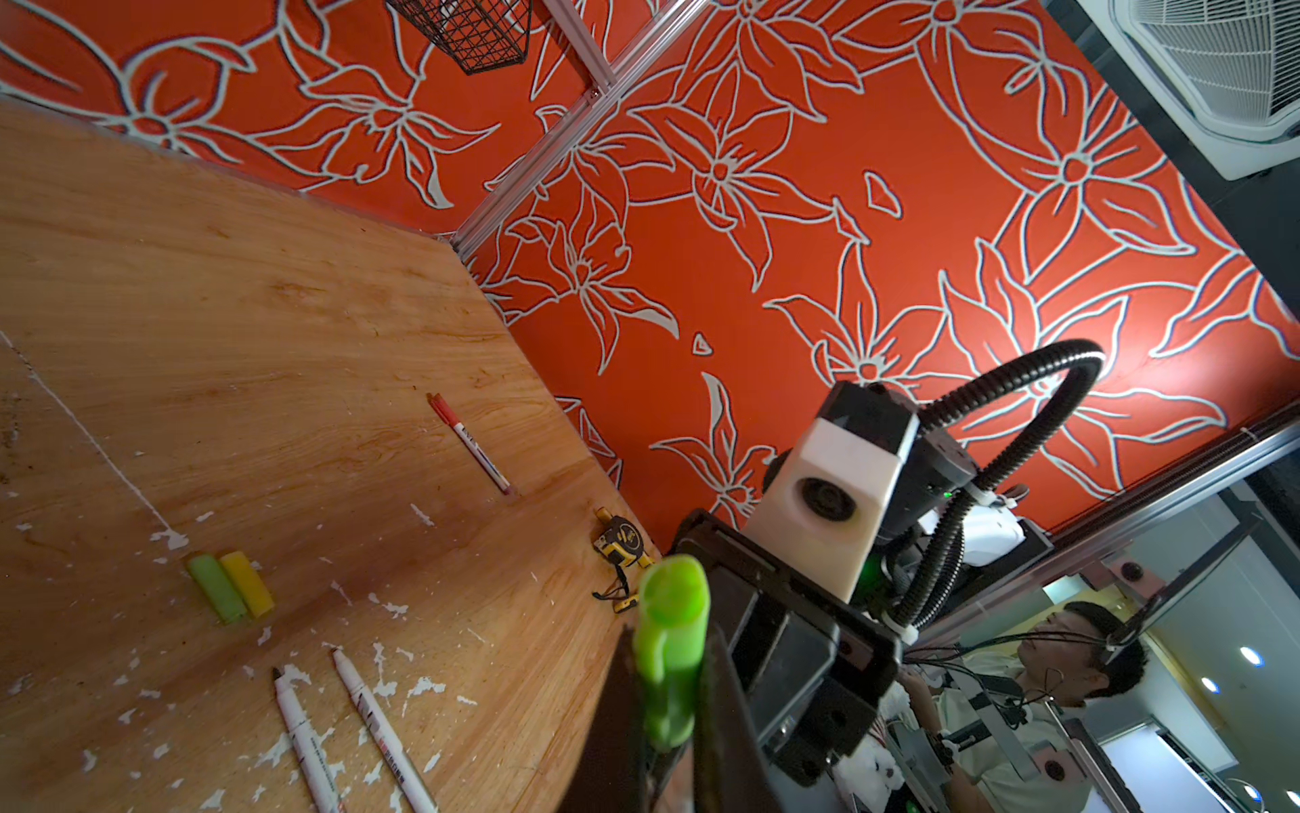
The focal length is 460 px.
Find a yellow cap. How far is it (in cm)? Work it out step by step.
Position in the image: (246, 585)
Edges: (229, 552), (266, 615)
Apparent size = √((266 - 229)² + (615 - 552)²) = 73 px
Actual size ≈ 4.5 cm
Depth = focal length · actual size / apparent size = 460 · 4.5 / 73 = 28.4 cm
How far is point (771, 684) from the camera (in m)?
0.158
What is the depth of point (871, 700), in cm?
18.3
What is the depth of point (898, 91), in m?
0.714
